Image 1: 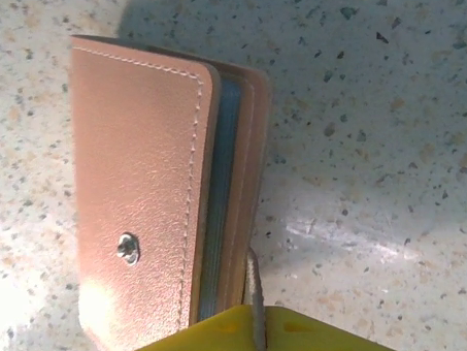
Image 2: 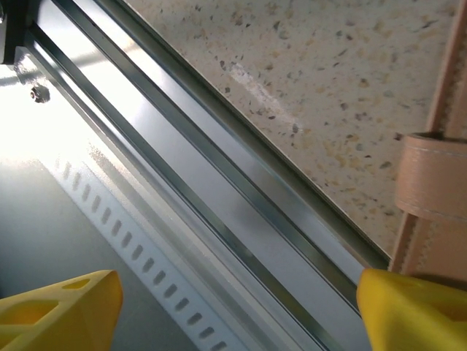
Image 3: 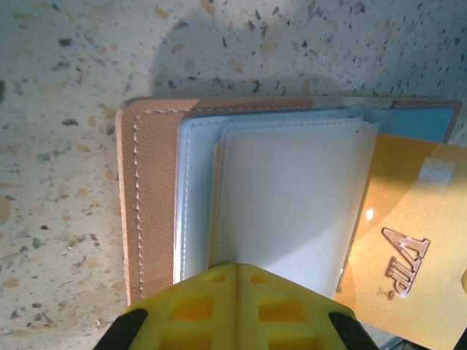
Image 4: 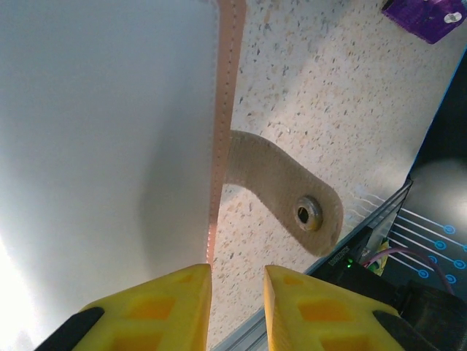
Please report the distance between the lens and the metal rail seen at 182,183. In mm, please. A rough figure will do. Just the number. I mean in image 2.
147
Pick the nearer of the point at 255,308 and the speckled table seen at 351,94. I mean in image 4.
speckled table seen at 351,94
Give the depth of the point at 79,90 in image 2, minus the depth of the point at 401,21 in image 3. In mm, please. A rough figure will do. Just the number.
62
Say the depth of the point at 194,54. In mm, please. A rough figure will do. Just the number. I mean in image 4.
84
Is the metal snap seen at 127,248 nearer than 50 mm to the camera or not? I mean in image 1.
No
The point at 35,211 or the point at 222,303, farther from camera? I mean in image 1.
point at 35,211
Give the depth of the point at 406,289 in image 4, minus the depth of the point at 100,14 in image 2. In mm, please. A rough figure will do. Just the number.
150
